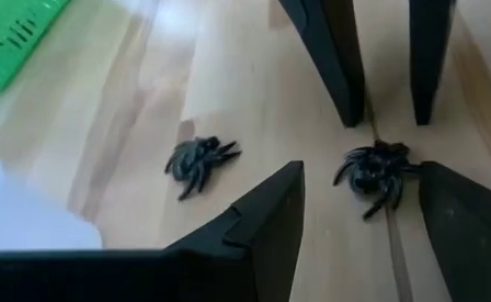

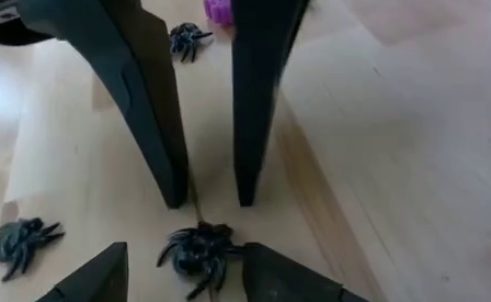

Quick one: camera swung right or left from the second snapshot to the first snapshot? left
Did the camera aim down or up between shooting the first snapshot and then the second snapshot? up
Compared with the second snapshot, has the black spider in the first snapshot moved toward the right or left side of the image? right
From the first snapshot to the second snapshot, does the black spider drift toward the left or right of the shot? left
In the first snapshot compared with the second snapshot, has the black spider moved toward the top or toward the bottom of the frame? toward the top
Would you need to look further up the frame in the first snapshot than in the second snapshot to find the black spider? yes
